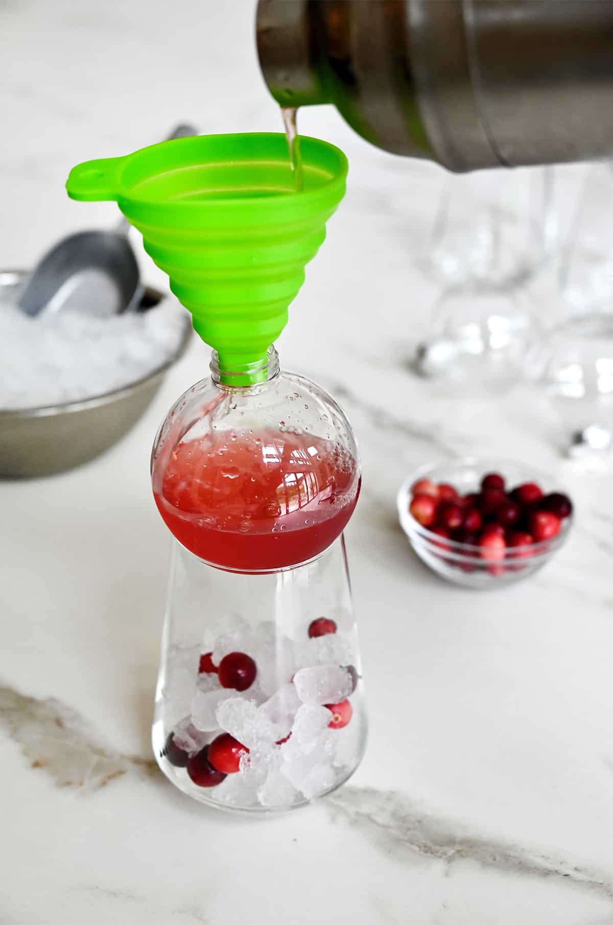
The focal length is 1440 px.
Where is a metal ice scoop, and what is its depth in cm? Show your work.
Pixel: (88, 271)
Opposite edges: (27, 314), (197, 132)
Span in pixels = √((197 − 27)² + (314 − 132)²) = 249 px
True span ≈ 14.3 cm
Distance = focal length × true span ÷ span in pixels = 1440 × 14.3 ÷ 249 = 82.7 cm
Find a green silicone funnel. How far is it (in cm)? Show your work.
Pixel: (225, 228)
Opposite edges: (127, 155), (300, 286)
Span in pixels = √((300 − 127)² + (286 − 155)²) = 217 px
True span ≈ 7.8 cm
Distance = focal length × true span ÷ span in pixels = 1440 × 7.8 ÷ 217 = 51.8 cm
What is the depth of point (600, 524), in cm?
76.0
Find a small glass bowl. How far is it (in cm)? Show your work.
Pixel: (466, 553)
Opposite edges: (399, 488), (547, 560)
Span in pixels = √((547 − 399)² + (560 − 488)²) = 165 px
True span ≈ 8.1 cm
Distance = focal length × true span ÷ span in pixels = 1440 × 8.1 ÷ 165 = 70.7 cm
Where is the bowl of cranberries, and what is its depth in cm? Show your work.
Pixel: (482, 520)
Opposite edges: (399, 512), (569, 527)
Span in pixels = √((569 − 399)² + (527 − 512)²) = 171 px
True span ≈ 8.5 cm
Distance = focal length × true span ÷ span in pixels = 1440 × 8.5 ÷ 171 = 71.6 cm
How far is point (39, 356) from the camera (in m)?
0.788
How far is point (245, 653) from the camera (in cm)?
60.2
